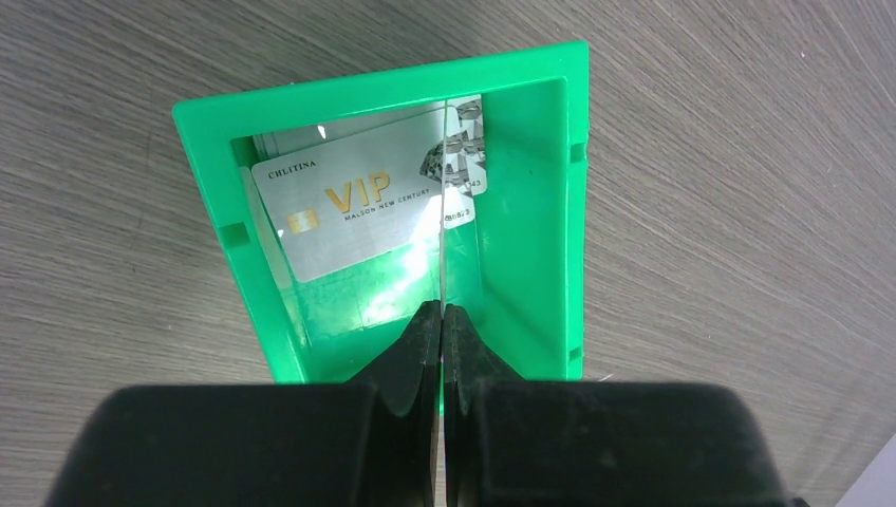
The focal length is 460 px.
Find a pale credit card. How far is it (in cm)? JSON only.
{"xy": [350, 190], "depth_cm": 18.5}
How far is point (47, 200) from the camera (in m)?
0.17
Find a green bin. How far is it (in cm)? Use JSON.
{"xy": [328, 321], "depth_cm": 23.0}
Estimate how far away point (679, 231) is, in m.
0.31
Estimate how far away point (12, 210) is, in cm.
16.5
